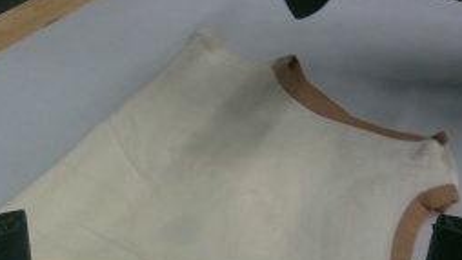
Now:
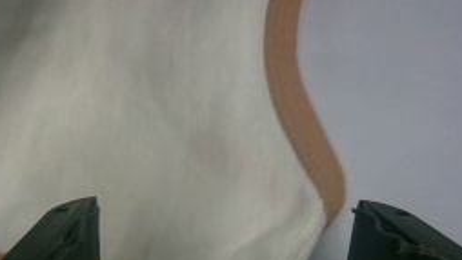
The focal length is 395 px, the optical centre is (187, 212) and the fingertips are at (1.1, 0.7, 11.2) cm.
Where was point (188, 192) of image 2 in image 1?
out of view
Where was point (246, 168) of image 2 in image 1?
out of view
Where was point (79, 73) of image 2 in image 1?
[277, 225]
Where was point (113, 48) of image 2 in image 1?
[301, 218]
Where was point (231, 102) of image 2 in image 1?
out of view
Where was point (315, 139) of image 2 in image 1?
out of view
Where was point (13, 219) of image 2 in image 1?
out of view
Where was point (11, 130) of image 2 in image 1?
[231, 246]
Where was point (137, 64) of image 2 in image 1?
[315, 233]
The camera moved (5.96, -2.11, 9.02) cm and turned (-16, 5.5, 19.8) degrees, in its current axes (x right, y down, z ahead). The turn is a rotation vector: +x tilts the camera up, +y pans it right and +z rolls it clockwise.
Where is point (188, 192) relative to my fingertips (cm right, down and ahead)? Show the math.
Same point in image 1: out of view, so can't triangulate
Depth ~ 12.2 cm
Right of the camera = (x - centre x) * depth / focal length = (188 - 187) * 12.2 / 395 = 0.0 cm
Down from the camera = (y - centre y) * depth / focal length = (192 - 212) * 12.2 / 395 = -0.6 cm
From the fingertips = (right, down, depth) - fingertips = (0.0, -0.6, 12.2) - (1.1, 0.7, 11.2) = (-1.1, -1.3, 1.0) cm
Would closing now pinch that exact spot? maybe
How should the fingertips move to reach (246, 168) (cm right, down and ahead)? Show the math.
Same point in image 1: out of view, so can't triangulate
Depth ~ 12.3 cm
Right of the camera = (x - centre x) * depth / focal length = (246 - 187) * 12.3 / 395 = 1.8 cm
Down from the camera = (y - centre y) * depth / focal length = (168 - 212) * 12.3 / 395 = -1.4 cm
From the fingertips = (right, down, depth) - fingertips = (1.8, -1.4, 12.3) - (1.1, 0.7, 11.2) = (0.7, -2.1, 1.1) cm
Would closing now pinch that exact spot? no
